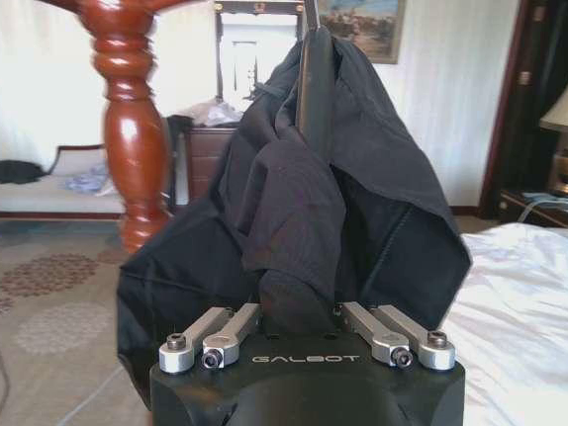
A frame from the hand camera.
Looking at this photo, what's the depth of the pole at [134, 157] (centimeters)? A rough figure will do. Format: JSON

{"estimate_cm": 47}

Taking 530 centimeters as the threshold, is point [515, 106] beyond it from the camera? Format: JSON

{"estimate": false}

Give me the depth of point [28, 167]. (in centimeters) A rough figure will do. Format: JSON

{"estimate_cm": 337}

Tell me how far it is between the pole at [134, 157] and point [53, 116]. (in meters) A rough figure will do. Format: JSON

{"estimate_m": 3.53}

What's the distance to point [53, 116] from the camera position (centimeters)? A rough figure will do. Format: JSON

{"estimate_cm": 337}

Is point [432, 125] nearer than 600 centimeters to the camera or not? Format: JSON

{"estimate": true}

